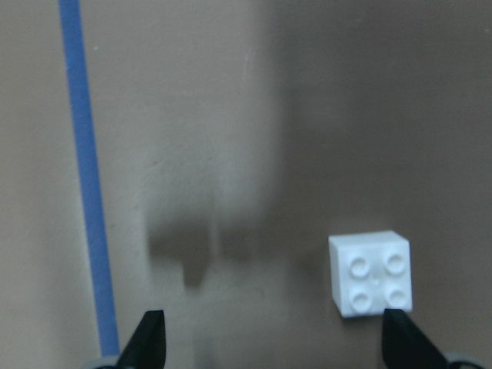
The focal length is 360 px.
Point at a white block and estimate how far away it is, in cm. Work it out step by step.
Location: (371, 273)
Opposite edges: (368, 233), (374, 315)
Size in the image = sqrt((374 - 368)**2 + (315 - 233)**2) = 82 px
Real size ~ 3.9 cm
Depth = focal length * real size / size in the image = 360 * 3.9 / 82 = 17.1 cm
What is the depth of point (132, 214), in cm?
18.2
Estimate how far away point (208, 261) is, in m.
0.18
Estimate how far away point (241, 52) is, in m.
0.17
